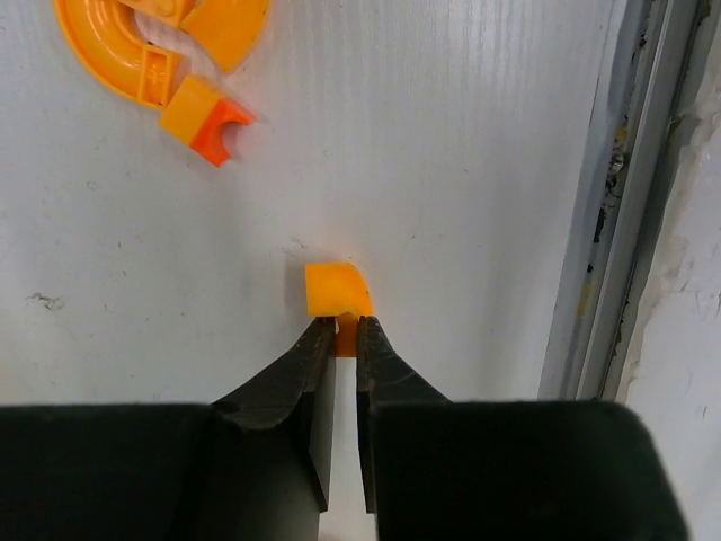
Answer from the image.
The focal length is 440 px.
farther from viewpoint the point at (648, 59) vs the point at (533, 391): the point at (533, 391)
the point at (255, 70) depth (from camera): 4.9 in
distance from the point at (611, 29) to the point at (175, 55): 4.9 in
